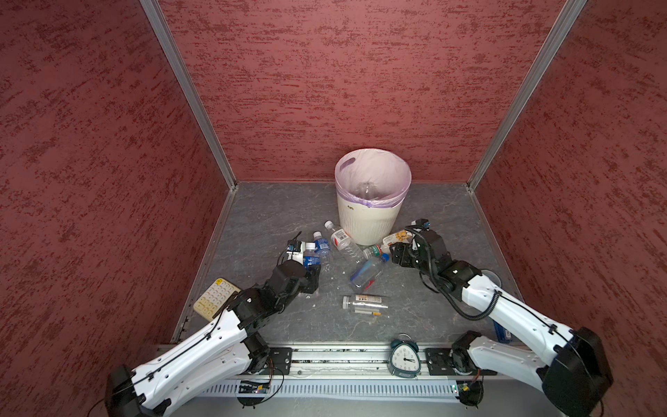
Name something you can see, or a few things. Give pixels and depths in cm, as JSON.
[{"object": "white ribbed waste bin", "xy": [363, 225], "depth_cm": 89.9}, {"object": "purple bin liner bag", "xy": [371, 177], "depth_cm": 103.9}]
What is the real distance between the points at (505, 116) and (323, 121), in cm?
70.9
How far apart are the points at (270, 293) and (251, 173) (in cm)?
81.9
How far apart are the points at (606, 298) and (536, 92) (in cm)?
66.7
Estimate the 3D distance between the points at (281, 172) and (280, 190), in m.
0.093
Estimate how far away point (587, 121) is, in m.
0.689
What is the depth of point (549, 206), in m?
0.817
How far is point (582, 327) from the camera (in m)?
0.432
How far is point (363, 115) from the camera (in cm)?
98.3
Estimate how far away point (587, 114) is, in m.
0.688
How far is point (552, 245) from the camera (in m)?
0.805
